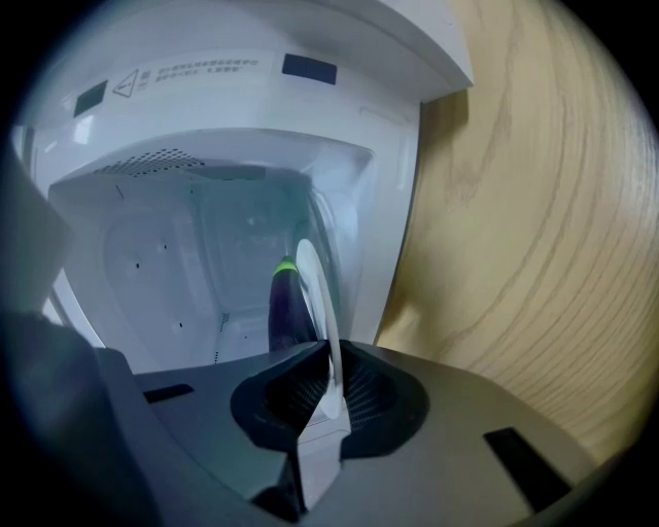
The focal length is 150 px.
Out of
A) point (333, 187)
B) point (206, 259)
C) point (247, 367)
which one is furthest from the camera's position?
point (206, 259)

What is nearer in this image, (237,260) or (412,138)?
(412,138)

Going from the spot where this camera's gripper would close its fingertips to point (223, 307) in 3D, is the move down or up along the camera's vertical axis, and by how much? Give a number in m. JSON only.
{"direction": "down", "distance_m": 0.043}

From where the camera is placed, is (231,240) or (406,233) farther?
(231,240)

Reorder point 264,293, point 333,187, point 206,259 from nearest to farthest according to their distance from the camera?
point 333,187 < point 206,259 < point 264,293

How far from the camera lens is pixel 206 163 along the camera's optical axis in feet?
0.26

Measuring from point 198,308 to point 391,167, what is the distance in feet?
1.06

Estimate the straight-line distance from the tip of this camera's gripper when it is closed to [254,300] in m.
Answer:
0.27

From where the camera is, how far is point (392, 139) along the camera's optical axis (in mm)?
65

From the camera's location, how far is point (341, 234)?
0.11m

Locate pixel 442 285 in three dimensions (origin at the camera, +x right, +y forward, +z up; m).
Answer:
(0.074, 0.091, -0.016)

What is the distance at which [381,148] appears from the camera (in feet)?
0.21

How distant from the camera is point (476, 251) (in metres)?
0.07

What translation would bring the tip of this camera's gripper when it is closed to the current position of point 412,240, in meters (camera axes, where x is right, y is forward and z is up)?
(0.069, 0.005, 0.070)

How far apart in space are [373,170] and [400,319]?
122mm

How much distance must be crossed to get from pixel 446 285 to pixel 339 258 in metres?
0.08

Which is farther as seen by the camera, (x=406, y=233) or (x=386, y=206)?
(x=406, y=233)

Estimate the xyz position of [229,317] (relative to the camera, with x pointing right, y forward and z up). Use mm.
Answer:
(-220, 286, -118)

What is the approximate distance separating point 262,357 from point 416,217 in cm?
13.4

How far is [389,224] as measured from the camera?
0.09m

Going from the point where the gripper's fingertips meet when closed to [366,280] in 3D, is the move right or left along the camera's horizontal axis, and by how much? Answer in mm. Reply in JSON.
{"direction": "right", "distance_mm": 29}

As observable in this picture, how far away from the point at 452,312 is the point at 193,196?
340 mm

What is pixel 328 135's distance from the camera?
0.05 meters

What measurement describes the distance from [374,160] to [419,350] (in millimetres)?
141

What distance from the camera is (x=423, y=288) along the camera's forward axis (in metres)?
0.11

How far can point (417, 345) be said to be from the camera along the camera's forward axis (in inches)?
4.41

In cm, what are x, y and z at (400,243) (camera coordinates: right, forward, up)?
(4.4, 9.6, 1.2)
